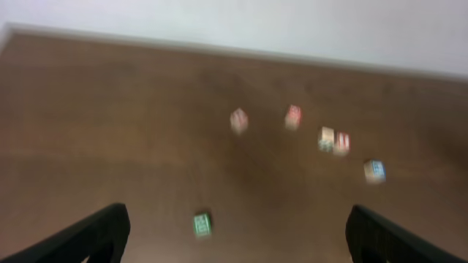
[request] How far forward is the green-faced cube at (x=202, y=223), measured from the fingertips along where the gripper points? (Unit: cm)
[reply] 25.4cm
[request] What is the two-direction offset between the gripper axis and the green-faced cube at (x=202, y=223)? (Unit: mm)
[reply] 64mm left; 281mm down
